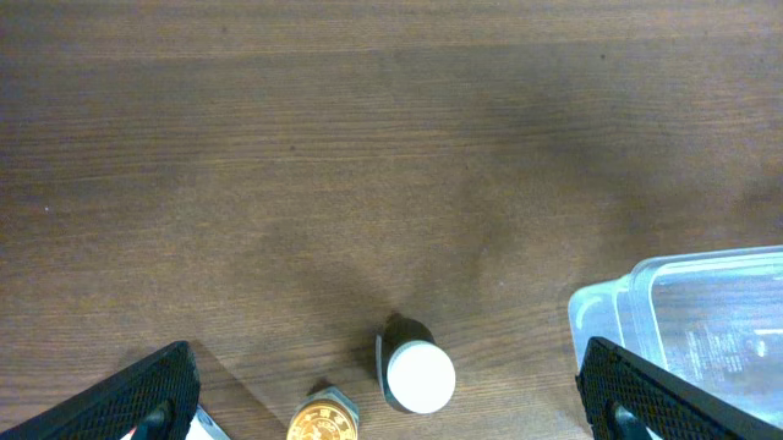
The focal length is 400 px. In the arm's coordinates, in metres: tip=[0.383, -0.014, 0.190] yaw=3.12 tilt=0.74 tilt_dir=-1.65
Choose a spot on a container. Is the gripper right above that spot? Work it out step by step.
Container: at (691, 311)
Spot straight below the gripper: (373, 345)
Error right in the image ≈ 0.251 m
Error up in the image ≈ 0.028 m
Image right, in the arm's axes = (cos(yaw), sin(yaw)) = (cos(3.12), sin(3.12)) = (-1.000, 0.022)
Image up, in the arm's axes = (-sin(yaw), cos(yaw)) = (-0.022, -1.000)
Move = error right × image right + error up × image up = 0.251 × (-1.000, 0.022) + 0.028 × (-0.022, -1.000) = (-0.252, -0.022) m
Target = tip + move = (0.383, -0.014) + (-0.252, -0.022) = (0.131, -0.036) m
Distance to move = √((-0.252)² + (-0.022)²) = 0.253 m
Lined up (within 0.02 m)? 0.253 ≥ 0.02, so no
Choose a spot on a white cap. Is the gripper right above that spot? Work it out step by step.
White cap: at (420, 373)
Spot straight below the gripper: (373, 345)
Error right in the image ≈ 0.020 m
Error up in the image ≈ -0.010 m
Image right, in the arm's axes = (cos(yaw), sin(yaw)) = (cos(3.12), sin(3.12)) = (-1.000, 0.022)
Image up, in the arm's axes = (-sin(yaw), cos(yaw)) = (-0.022, -1.000)
Move = error right × image right + error up × image up = 0.020 × (-1.000, 0.022) + (-0.010) × (-0.022, -1.000) = (-0.020, 0.010) m
Target = tip + move = (0.383, -0.014) + (-0.020, 0.010) = (0.363, -0.004) m
Distance to move = √((-0.020)² + 0.010²) = 0.022 m
Lined up (within 0.02 m)? 0.022 ≥ 0.02, so no
